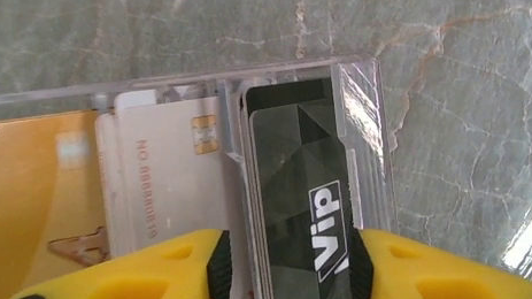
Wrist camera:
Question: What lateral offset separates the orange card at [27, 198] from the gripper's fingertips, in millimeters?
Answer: 72 left

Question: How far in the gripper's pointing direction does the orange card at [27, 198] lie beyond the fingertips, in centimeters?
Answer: 2.7

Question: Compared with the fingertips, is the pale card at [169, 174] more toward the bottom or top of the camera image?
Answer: top

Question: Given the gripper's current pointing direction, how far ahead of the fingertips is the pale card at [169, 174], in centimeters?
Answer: 3.5

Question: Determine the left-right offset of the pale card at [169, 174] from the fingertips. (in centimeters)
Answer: 3.4 left

